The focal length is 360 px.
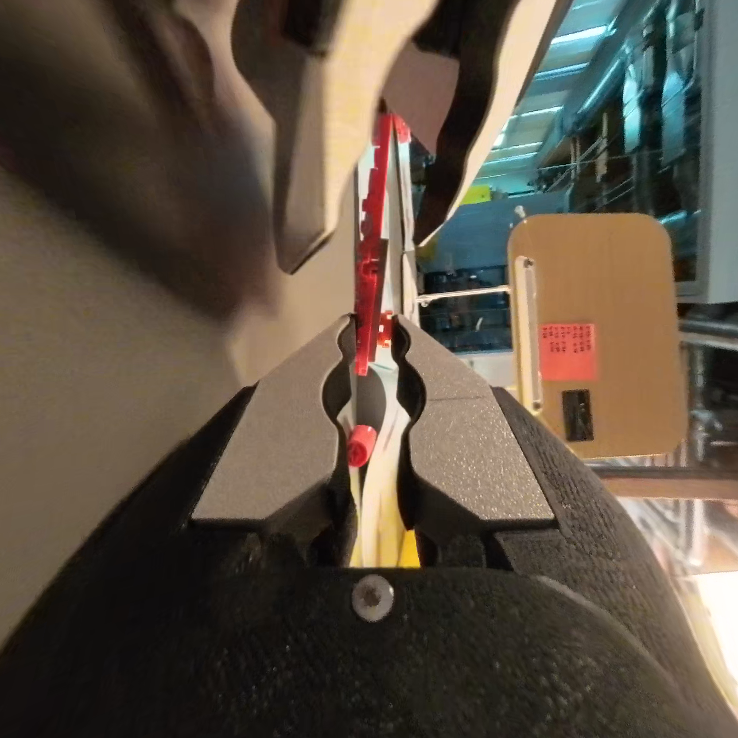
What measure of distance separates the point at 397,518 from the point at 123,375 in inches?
13.55

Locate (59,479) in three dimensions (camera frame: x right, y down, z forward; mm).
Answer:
(-54, 19, 65)

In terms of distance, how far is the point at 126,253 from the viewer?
7.8cm

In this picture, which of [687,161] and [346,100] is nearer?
[346,100]

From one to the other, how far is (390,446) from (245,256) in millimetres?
225

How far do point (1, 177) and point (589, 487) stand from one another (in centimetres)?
11.5

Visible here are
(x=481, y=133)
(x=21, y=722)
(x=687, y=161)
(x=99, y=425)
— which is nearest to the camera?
(x=21, y=722)

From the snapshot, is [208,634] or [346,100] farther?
[346,100]

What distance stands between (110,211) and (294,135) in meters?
0.045

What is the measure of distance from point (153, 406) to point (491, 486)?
0.251 feet

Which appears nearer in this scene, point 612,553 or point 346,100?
point 612,553

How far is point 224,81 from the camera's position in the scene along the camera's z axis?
0.366 feet

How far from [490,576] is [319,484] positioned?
1.33 inches

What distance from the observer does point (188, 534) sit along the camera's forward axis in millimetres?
65

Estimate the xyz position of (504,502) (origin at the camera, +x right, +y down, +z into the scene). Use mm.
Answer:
(25, 25, 68)

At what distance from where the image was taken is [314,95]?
79mm

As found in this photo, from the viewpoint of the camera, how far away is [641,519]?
4077 millimetres

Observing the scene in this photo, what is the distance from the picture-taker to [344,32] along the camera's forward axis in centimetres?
7.1

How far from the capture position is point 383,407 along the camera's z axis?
255mm

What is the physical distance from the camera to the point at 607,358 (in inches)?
19.28

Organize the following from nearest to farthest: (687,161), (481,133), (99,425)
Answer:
(99,425) → (481,133) → (687,161)

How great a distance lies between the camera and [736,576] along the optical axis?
658 millimetres

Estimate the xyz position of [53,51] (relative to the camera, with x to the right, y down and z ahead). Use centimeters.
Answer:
(-5.7, -5.8, 6.3)
